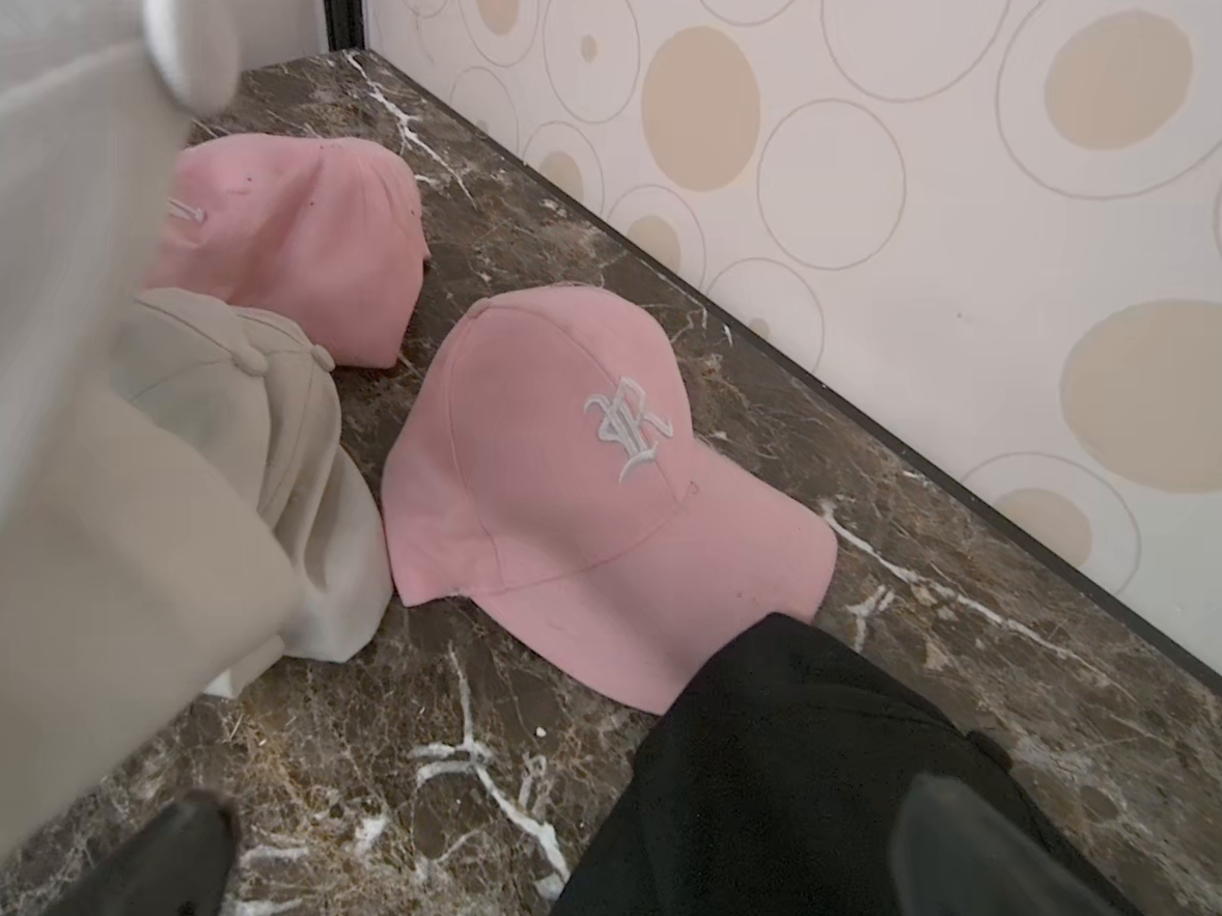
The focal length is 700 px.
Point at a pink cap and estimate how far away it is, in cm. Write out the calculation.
Pixel: (563, 507)
Opposite edges: (414, 405), (824, 592)
Span in the image = sqrt((824 - 414)^2 + (592 - 405)^2) = 451 px
Physical span ≈ 21.3 cm
Distance from the camera = focal length * physical span / span in the image = 700 * 21.3 / 451 = 33.1 cm
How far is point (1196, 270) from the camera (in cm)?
34.5
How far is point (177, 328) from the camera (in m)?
0.287
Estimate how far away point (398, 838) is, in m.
0.276
